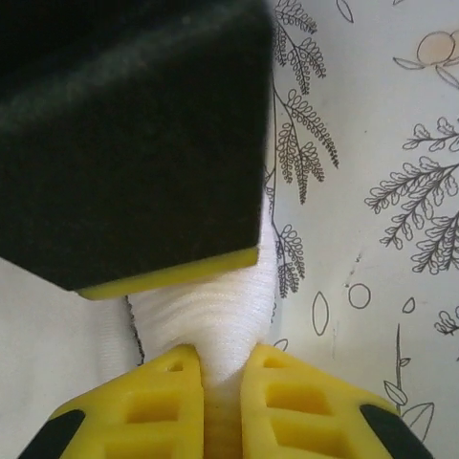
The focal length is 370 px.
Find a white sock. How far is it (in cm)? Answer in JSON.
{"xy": [218, 315], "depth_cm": 8.4}
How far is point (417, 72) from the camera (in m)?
0.100
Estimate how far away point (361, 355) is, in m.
0.095
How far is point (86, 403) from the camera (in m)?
0.067
